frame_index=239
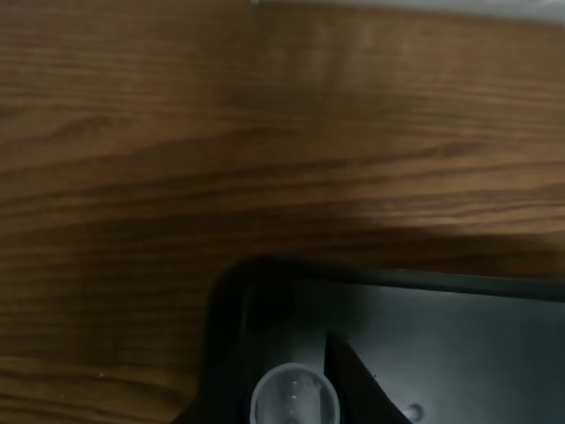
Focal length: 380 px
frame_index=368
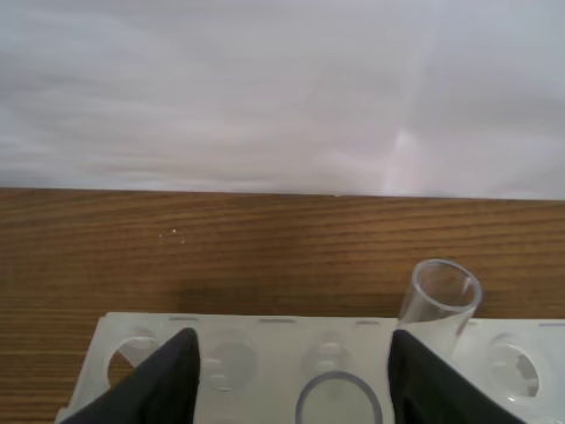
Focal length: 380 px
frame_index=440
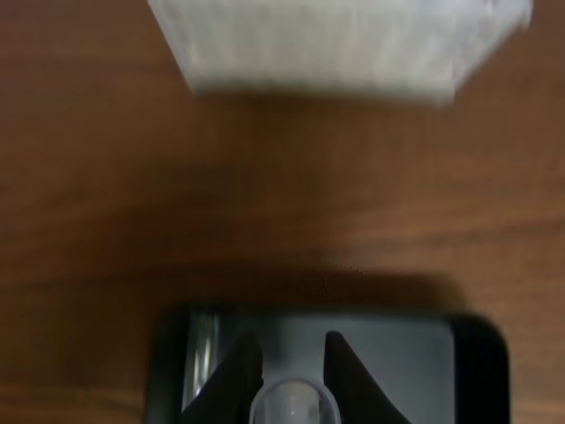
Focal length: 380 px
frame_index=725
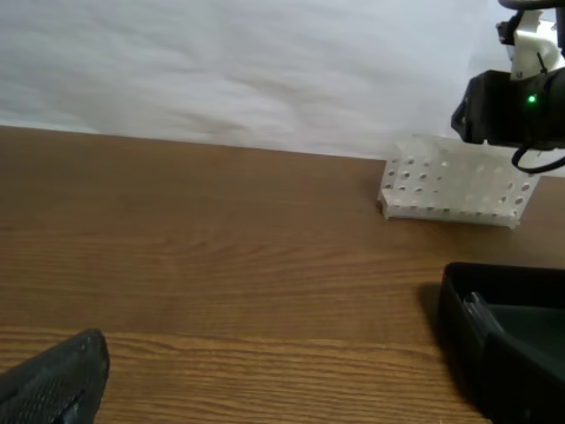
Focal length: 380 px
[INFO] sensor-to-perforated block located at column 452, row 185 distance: 45.9 cm
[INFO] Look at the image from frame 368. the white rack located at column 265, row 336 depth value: 12.8 cm
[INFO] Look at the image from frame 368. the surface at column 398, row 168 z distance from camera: 27.1 cm
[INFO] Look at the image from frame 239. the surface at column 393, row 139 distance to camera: 19.7 cm
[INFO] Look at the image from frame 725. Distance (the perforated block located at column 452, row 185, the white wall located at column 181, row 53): 41.9 cm
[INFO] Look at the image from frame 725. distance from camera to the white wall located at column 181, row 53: 55.9 cm
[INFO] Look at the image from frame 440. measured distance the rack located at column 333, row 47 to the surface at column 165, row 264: 16.8 cm
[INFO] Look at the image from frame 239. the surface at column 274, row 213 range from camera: 19.2 cm
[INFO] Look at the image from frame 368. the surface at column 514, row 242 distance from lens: 26.2 cm
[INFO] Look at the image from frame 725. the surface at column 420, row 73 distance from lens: 57.0 cm
